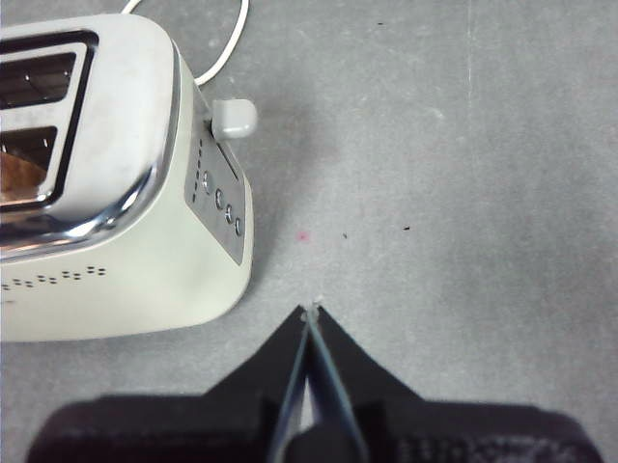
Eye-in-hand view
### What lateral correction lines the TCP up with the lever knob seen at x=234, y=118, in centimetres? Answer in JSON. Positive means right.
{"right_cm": -5.2}

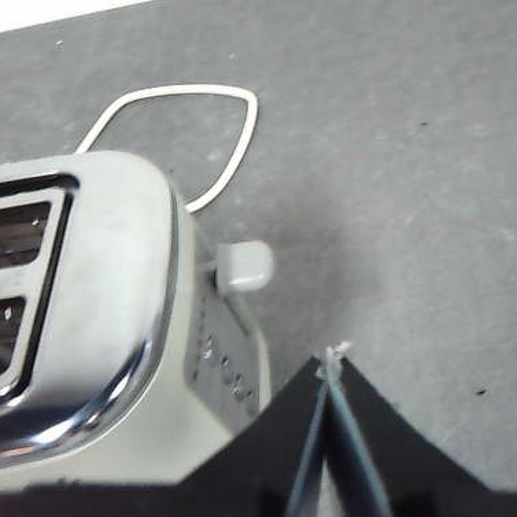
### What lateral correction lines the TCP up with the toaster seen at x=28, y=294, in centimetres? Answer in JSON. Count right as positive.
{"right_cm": -12.6}

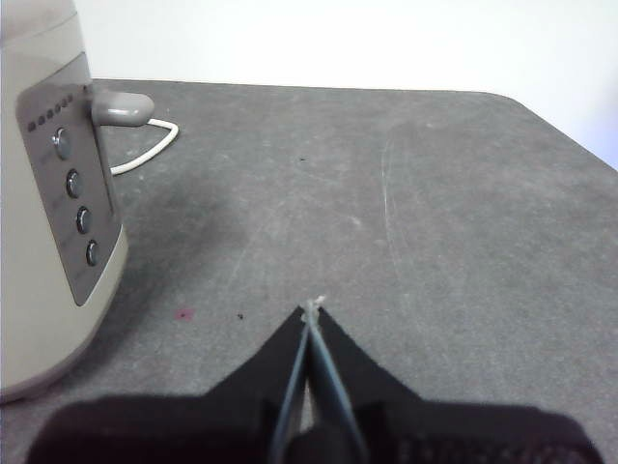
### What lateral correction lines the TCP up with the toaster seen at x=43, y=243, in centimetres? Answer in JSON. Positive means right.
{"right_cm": -11.9}

